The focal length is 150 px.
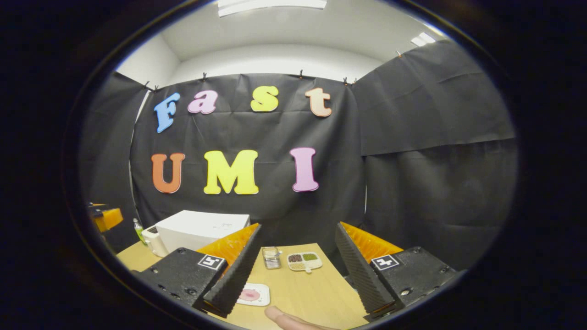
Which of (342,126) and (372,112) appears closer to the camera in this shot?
(372,112)

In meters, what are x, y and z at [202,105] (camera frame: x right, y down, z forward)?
(-0.670, -0.518, 0.809)

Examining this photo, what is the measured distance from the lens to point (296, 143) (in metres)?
0.949

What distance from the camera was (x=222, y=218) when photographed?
0.667 metres

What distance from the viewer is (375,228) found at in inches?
31.74

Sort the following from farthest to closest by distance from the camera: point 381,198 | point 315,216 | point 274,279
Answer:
point 315,216
point 381,198
point 274,279

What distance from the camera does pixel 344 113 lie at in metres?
1.031

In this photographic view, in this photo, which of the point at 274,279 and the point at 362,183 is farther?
the point at 362,183

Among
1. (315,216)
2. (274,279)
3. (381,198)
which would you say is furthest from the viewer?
(315,216)

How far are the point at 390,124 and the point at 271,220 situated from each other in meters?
1.005

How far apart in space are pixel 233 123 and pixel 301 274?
1045mm

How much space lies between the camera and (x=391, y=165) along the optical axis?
29.02 inches

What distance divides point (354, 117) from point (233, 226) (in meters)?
1.163

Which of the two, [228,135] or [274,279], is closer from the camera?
[274,279]

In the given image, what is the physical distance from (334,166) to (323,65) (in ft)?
3.888

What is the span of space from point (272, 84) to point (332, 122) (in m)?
0.578

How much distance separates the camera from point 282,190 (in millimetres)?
888

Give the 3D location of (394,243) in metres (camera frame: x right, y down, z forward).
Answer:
(0.600, 0.513, 0.620)

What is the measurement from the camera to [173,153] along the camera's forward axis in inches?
28.61

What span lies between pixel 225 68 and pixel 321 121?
1023 mm

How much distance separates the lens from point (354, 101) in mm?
1044

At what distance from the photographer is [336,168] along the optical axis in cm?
98.1

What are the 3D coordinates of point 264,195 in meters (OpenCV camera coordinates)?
(-0.183, 0.190, 0.867)
